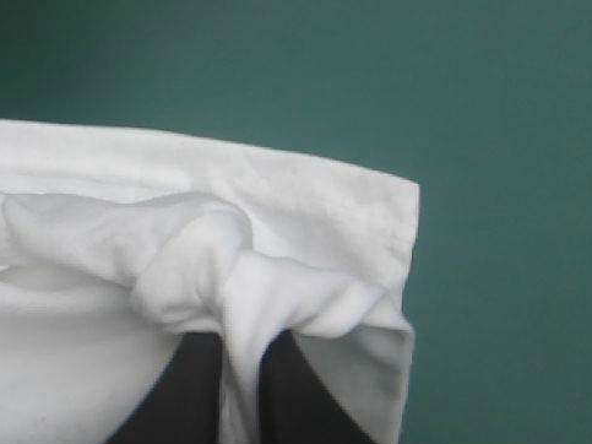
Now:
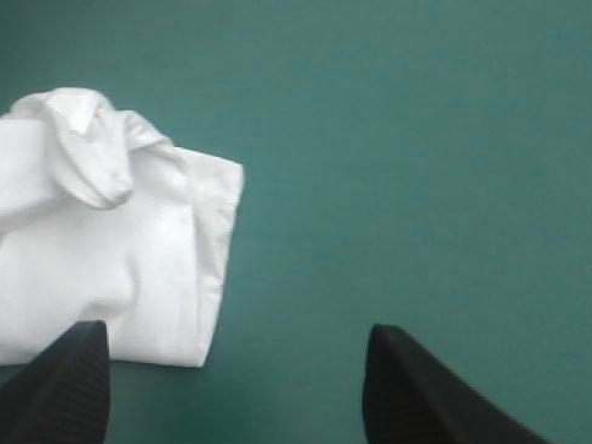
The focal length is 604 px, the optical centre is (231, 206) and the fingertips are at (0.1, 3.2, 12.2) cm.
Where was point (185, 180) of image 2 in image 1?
[340, 206]
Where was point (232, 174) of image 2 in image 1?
[406, 198]
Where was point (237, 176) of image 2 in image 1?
[412, 200]
